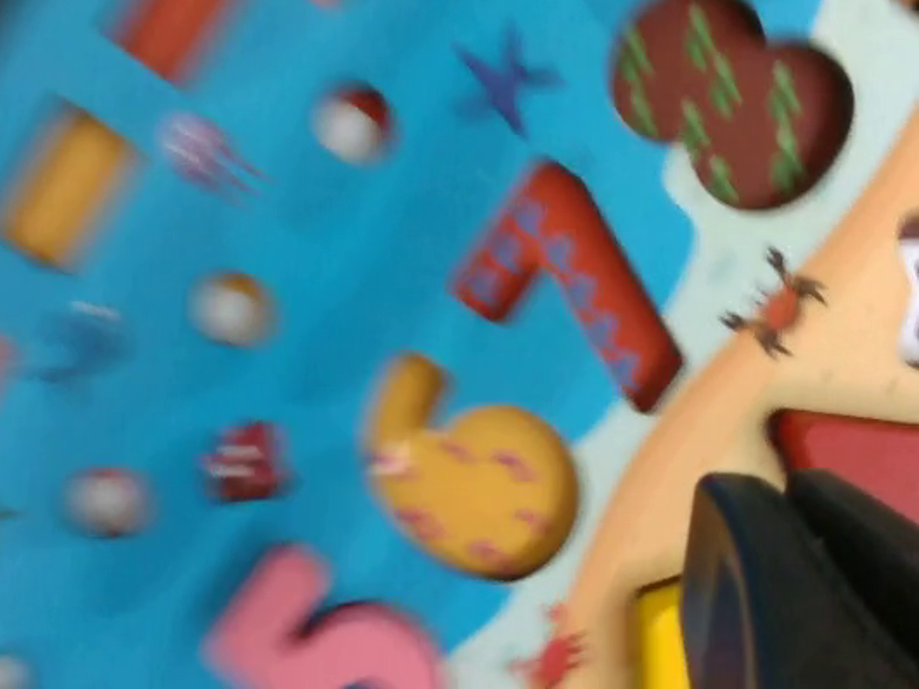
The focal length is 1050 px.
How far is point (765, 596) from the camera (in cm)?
8.5
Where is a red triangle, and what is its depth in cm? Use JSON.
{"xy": [871, 454], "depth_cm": 17.6}
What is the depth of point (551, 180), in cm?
18.4
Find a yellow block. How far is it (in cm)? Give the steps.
Location: (56, 203)
Endpoints: (24, 253), (103, 126)
Size in pixels = sqrt((103 - 24)^2 + (253 - 126)^2) = 150 px
Actual size: about 2.6 cm
Depth = focal length * actual size / size in pixels = 1050 * 2.6 / 150 = 18.2 cm
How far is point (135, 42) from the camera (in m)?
0.181
